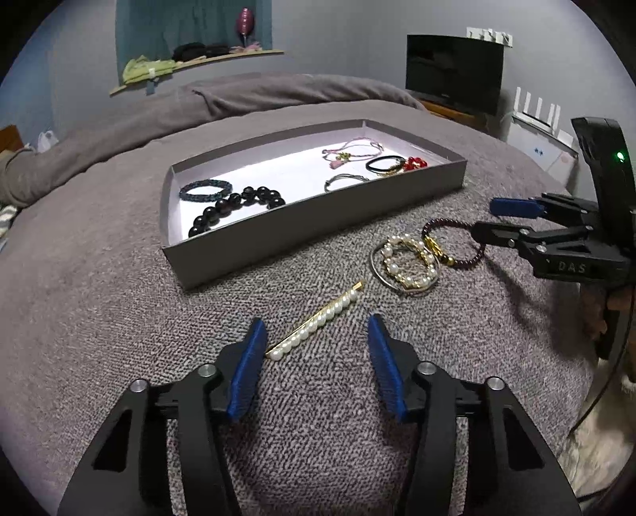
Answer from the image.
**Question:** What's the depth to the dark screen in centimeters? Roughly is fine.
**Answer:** 94

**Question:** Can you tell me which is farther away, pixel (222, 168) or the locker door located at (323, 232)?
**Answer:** not in this picture

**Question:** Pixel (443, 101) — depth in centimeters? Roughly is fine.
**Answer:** 112

